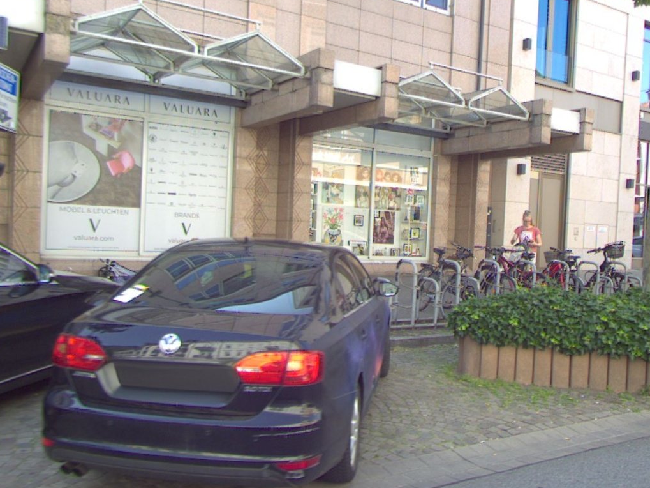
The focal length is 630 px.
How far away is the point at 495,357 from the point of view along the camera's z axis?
6590mm

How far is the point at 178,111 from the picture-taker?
12.7 metres

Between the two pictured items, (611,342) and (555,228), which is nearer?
(611,342)

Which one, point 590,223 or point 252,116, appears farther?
point 590,223

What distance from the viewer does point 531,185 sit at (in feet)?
58.6

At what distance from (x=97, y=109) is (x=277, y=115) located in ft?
10.9

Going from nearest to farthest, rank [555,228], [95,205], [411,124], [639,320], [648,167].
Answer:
[639,320] → [648,167] → [95,205] → [411,124] → [555,228]

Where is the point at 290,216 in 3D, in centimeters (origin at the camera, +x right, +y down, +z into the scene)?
(-75, -59, 1384)

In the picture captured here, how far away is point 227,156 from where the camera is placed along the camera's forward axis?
43.3 ft

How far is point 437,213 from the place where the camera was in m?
15.9

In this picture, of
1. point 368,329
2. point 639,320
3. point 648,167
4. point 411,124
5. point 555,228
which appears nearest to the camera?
point 368,329

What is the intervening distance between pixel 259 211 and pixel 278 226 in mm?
540

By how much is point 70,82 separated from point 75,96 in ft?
0.83

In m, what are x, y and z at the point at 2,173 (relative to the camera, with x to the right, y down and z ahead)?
(-5.83, -1.23, 11.72)

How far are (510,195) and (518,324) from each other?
11.4 m

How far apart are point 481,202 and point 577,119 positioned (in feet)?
12.0

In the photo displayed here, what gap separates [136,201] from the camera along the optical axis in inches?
486

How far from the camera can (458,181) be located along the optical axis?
16.9 meters

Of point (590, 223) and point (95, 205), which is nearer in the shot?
point (95, 205)

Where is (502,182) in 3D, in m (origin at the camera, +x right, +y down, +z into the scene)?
(4.91, -1.62, 17.04)

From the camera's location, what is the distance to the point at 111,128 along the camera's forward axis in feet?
39.8

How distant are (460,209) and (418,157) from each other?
185 centimetres

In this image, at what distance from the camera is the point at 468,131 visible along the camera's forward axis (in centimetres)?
1480
